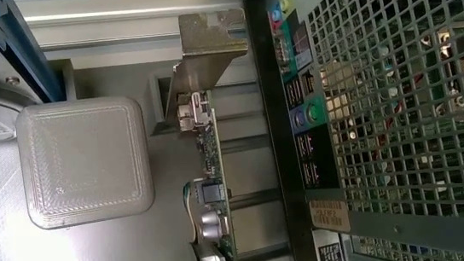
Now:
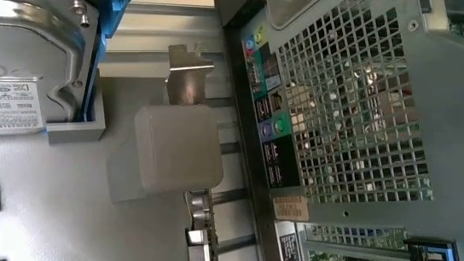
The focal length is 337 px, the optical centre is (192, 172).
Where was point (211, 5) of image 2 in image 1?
out of view
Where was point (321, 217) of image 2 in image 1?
[366, 229]
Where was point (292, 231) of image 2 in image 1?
[336, 240]
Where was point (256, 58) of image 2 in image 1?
[283, 31]
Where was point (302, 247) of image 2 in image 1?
[348, 260]
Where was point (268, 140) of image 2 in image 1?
[301, 131]
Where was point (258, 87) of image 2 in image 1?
[287, 66]
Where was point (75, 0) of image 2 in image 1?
out of view
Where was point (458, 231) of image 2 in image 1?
out of view
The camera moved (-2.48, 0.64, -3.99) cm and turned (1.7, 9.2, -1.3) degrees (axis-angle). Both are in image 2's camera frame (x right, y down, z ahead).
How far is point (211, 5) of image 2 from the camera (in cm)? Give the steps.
Match in image 1: out of view, so can't triangulate
Depth by eye ≈ 28.5 cm
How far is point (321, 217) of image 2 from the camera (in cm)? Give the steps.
Match in image 1: (366, 229)
Lens distortion: small
With the camera's turn undone = (366, 229) rotated by (-1.7, -9.2, 1.3) degrees = (302, 238)
Disparity in y = 238 - 217 = 21 px
Pixels from centre = 238 - 172 = 66 px
Depth = (focal length · move down - pixels from centre · move ahead) / disparity = (337 · 0.64 - 66 · (-3.99)) / 21 = (215.68 - (-263.34)) / 21 = 479.02 / 21 = 22.8 cm
